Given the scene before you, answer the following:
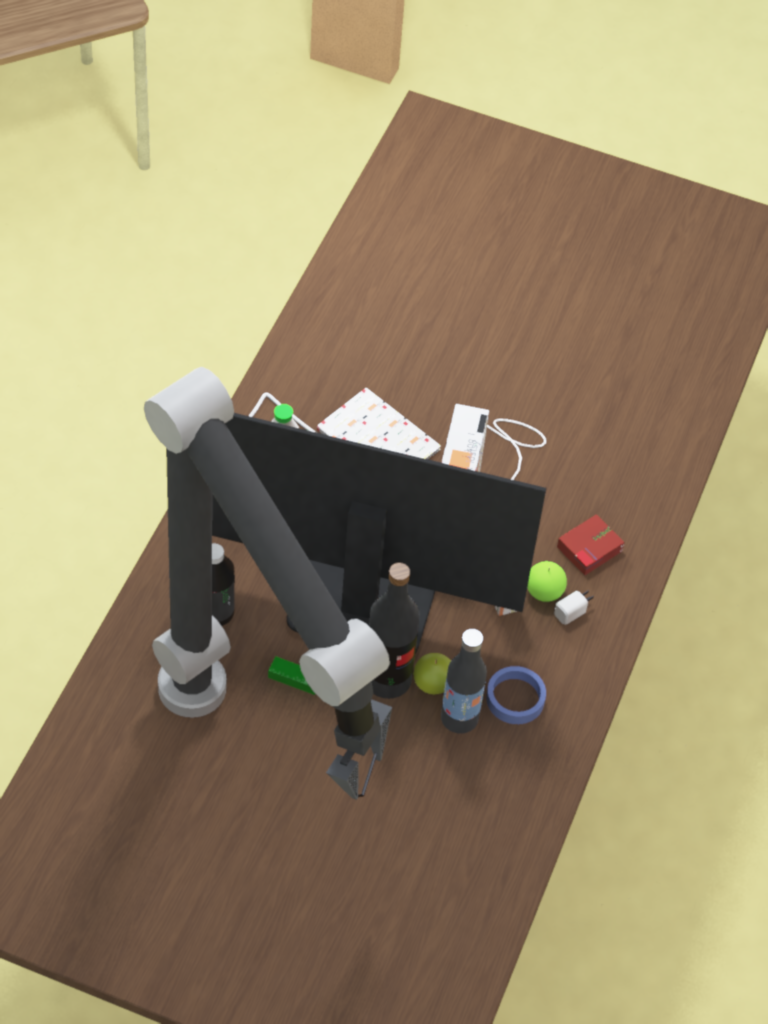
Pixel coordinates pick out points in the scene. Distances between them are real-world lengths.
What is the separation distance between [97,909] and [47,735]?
310mm

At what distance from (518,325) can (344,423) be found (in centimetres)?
39.7

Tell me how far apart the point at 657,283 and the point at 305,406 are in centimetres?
71.4

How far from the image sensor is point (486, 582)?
3519 mm

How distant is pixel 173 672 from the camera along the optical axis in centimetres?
343.9

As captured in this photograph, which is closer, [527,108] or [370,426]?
[370,426]

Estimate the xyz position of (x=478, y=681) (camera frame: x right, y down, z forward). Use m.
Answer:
(0.144, 0.258, 3.419)

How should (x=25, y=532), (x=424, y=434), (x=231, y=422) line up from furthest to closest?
(x=25, y=532)
(x=424, y=434)
(x=231, y=422)

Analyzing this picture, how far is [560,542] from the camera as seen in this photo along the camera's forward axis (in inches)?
146.99

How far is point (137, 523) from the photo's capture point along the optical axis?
4608 mm

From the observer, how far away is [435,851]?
134.06 inches

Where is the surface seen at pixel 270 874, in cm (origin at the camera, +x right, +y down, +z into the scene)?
(-17.0, 54.4, 336.7)

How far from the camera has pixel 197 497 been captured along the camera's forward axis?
308.5 centimetres

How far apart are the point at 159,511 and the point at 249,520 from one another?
5.595 ft

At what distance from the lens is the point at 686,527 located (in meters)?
3.793

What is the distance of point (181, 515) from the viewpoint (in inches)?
122.71

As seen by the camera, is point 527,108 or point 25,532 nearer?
point 25,532
